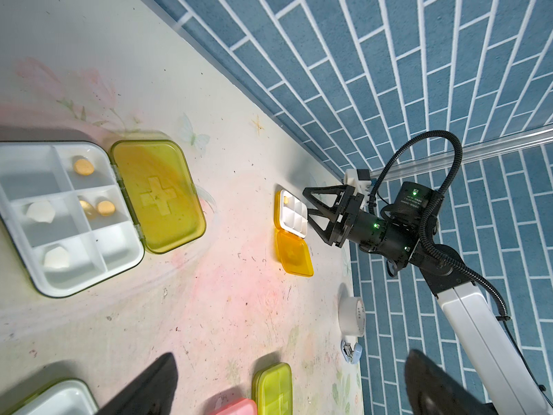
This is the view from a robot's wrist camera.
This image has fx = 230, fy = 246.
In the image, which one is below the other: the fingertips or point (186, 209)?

In the image, the fingertips are below point (186, 209).

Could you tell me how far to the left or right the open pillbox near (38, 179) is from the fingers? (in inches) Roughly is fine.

7 in to the left, roughly.

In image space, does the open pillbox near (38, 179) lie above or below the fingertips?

In the photo, the open pillbox near (38, 179) is above the fingertips.

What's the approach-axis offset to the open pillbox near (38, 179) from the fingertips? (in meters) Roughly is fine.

I'd say 0.09 m.

